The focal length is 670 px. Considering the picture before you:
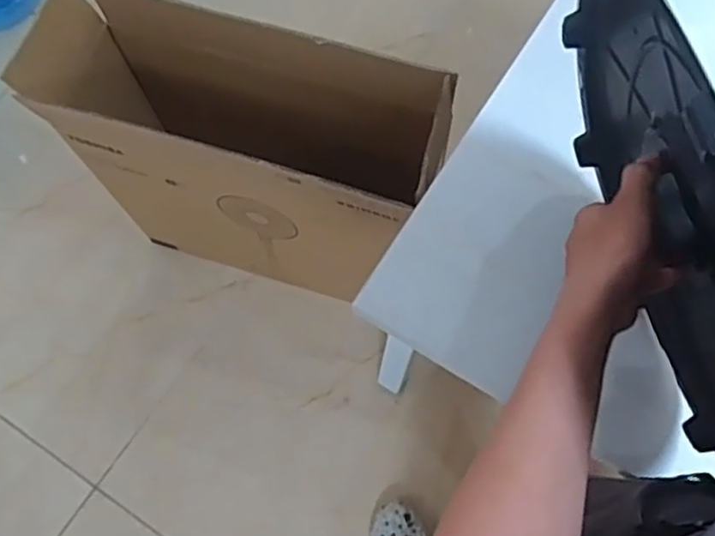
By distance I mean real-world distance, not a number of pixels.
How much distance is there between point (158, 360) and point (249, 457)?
0.927 feet

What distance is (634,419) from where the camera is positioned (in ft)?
2.096

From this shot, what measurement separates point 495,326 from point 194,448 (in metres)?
0.888

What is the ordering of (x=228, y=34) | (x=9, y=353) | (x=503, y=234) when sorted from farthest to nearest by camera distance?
(x=9, y=353) → (x=228, y=34) → (x=503, y=234)

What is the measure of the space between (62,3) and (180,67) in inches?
7.57

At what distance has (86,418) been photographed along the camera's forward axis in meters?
1.410

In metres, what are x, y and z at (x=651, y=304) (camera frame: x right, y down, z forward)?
(0.294, 0.036, 0.654)

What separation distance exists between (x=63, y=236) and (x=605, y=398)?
1.349 metres

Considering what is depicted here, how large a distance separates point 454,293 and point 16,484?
46.35 inches

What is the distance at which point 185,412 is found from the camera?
4.570 feet

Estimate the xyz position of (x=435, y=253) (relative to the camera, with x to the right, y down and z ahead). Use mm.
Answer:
(82, -15, 693)

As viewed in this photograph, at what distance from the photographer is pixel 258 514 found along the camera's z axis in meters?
1.329

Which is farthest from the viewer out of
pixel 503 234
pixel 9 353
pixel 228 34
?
pixel 9 353

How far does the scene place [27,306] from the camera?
5.088 feet

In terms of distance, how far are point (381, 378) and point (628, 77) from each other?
3.076 feet

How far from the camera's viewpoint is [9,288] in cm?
156.8

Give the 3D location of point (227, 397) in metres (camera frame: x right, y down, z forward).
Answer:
(-0.266, 0.267, 1.393)

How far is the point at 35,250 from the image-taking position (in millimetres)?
1609

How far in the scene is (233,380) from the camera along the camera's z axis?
139.9cm

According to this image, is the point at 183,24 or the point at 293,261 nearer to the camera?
the point at 183,24

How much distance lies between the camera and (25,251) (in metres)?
1.609

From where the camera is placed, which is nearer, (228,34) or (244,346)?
(228,34)

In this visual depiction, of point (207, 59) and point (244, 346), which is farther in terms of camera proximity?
point (244, 346)
